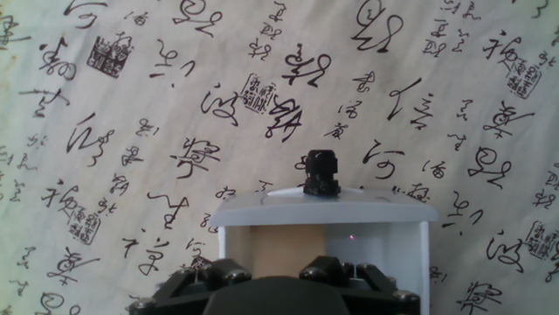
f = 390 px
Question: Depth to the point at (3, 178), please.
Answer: 36.6cm

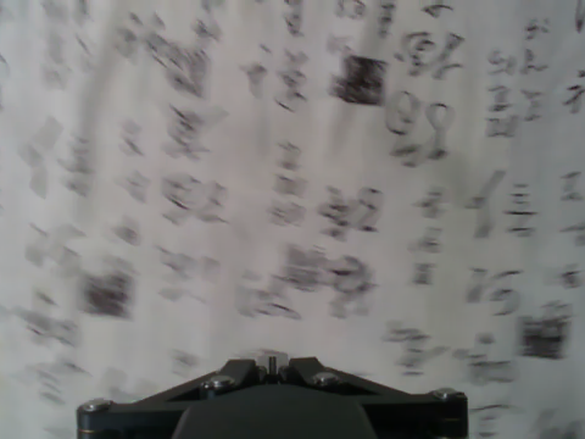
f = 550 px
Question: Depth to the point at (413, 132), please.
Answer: 37.7cm

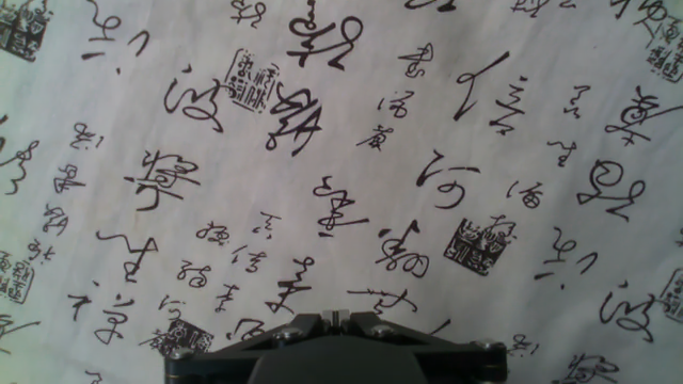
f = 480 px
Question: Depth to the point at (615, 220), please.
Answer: 30.3cm

